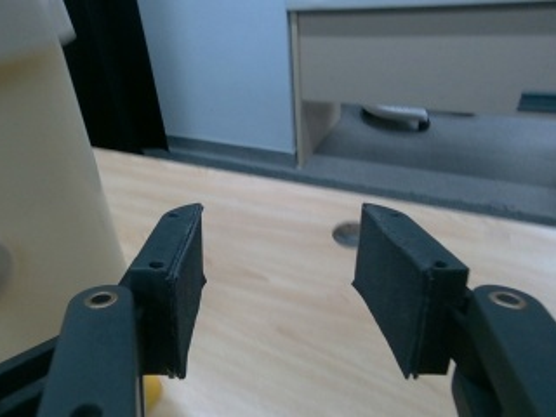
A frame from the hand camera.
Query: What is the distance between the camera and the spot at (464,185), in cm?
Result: The depth of the spot at (464,185) is 154.9 cm.
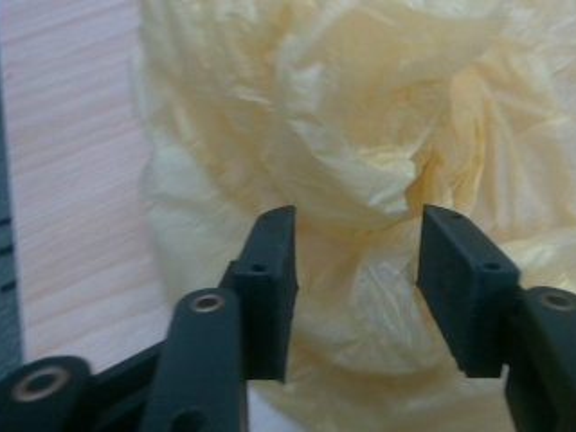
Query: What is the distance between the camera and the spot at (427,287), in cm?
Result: The depth of the spot at (427,287) is 9.9 cm.
